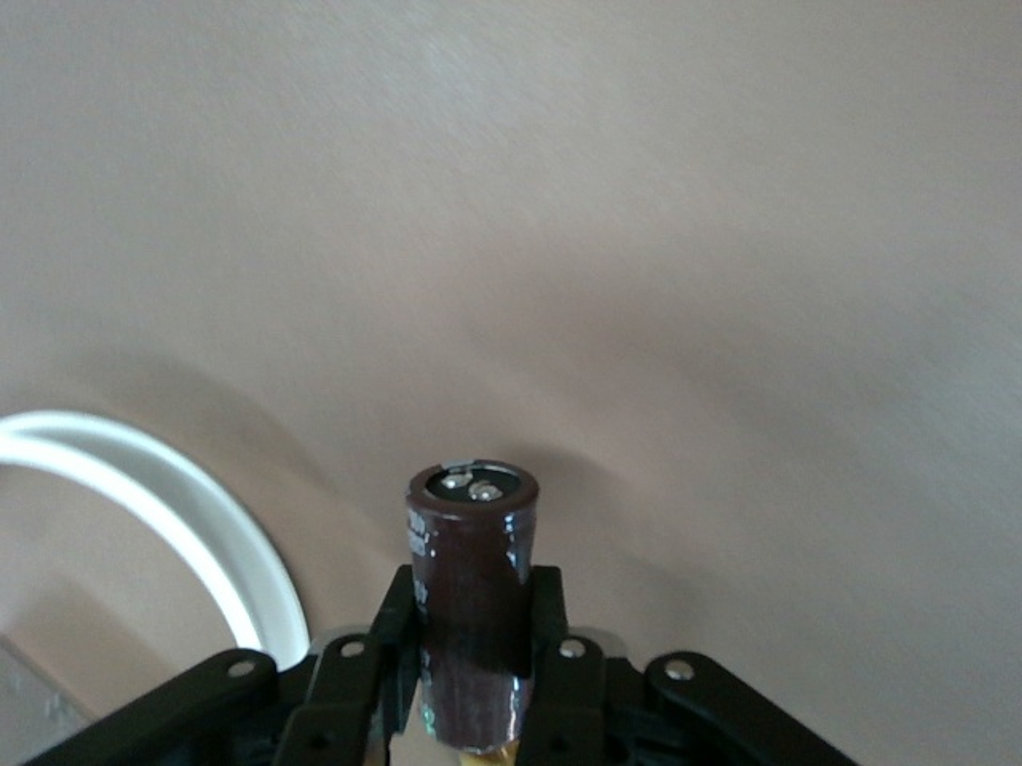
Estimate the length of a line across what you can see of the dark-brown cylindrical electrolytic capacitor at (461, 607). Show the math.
Real span ≈ 2.4 cm
Opposite edges: (419, 607), (529, 607)
Span in pixels = 529 − 419 = 110 px
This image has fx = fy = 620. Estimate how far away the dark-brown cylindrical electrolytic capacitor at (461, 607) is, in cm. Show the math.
Depth = focal length × real span / span in pixels = 620 × 2.4 / 110 = 13.5 cm
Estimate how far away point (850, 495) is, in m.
0.163
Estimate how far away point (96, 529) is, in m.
0.219
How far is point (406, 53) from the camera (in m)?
0.155
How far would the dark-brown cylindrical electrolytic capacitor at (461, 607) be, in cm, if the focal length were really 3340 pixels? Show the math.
Depth = focal length × real span / span in pixels = 3340 × 2.4 / 110 = 72.9 cm
